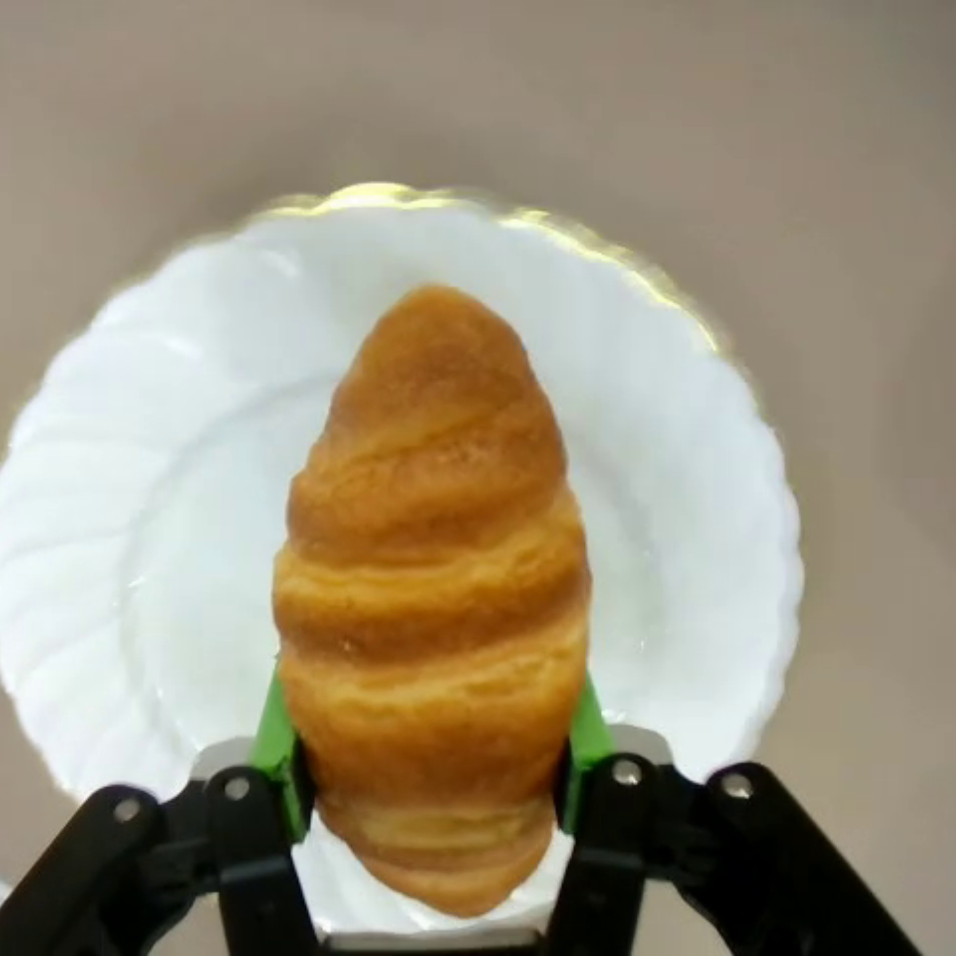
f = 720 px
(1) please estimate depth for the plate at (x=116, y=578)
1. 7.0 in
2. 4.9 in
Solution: 1
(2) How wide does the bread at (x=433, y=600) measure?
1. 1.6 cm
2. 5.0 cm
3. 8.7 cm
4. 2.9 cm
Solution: 2
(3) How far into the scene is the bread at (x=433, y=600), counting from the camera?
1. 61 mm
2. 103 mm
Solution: 2
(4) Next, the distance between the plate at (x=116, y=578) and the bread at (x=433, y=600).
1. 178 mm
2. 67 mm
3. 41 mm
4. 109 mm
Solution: 4
